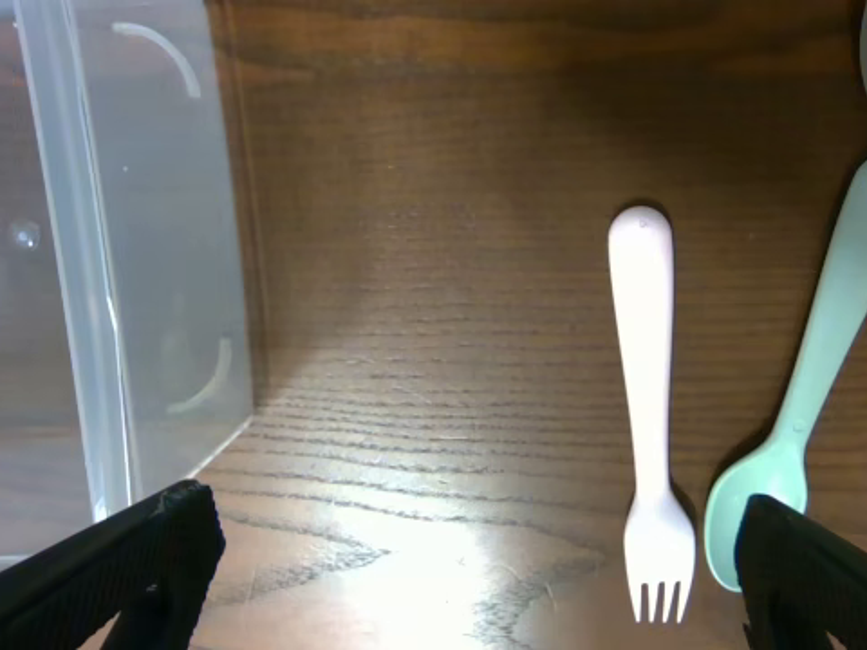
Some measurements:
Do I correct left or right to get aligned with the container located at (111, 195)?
Left, that's it.
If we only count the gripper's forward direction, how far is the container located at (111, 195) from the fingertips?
Estimated 15.1 cm.
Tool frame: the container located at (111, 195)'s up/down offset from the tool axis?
That's 2.3 cm up, gripper frame.
